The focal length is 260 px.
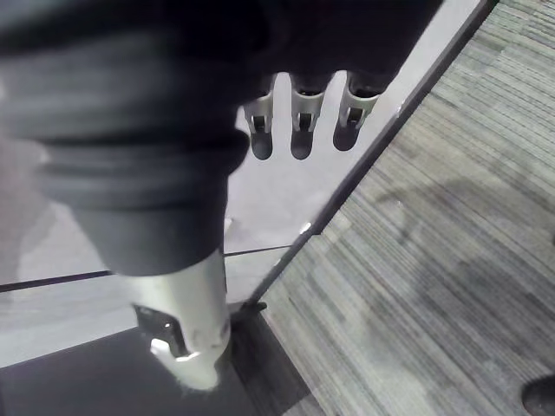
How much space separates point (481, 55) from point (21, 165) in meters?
0.789

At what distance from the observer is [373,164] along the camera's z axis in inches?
26.85

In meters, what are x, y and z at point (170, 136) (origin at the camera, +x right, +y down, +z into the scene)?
(-0.017, -0.014, 0.045)

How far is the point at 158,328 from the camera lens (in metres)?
0.066

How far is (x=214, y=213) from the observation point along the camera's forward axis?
61 mm

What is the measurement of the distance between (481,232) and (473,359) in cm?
26.8

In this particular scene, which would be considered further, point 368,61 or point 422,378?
point 422,378

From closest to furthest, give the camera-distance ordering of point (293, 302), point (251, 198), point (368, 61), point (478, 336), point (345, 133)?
point (368, 61) < point (345, 133) < point (251, 198) < point (478, 336) < point (293, 302)

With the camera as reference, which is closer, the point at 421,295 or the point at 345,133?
the point at 345,133

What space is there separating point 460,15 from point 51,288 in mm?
780

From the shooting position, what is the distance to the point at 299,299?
0.825 meters

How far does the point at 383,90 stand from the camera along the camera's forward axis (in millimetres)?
116

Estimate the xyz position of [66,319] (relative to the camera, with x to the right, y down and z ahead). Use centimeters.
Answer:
(-30.3, 15.3, 38.5)

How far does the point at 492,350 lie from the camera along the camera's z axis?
0.523 m

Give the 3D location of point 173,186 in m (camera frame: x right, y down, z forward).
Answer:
(-0.018, -0.006, 0.049)

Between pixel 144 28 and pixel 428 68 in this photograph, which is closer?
pixel 144 28

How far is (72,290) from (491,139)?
2.575 feet

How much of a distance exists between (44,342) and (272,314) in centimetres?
62.2

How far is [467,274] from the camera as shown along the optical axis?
55.4 centimetres

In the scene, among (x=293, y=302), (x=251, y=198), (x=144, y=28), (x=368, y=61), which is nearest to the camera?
(x=144, y=28)

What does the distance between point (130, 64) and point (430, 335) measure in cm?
73.9

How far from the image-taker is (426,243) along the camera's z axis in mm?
606

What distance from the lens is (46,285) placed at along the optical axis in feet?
1.017
